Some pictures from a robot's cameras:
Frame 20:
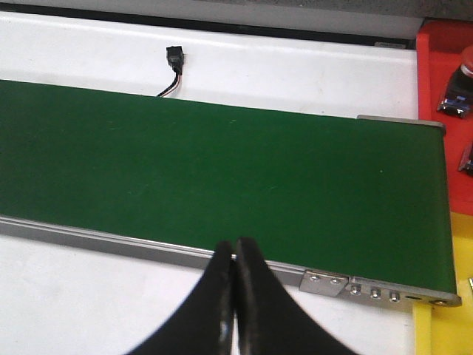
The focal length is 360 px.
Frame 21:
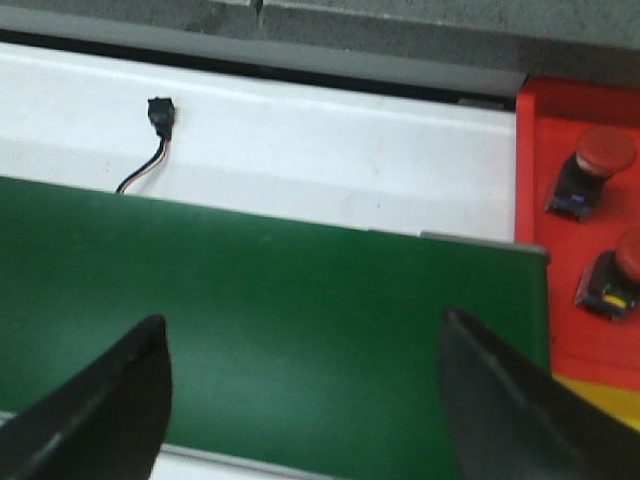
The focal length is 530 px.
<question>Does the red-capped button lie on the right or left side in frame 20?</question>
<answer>right</answer>
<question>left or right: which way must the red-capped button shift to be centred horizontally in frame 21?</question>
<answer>left</answer>
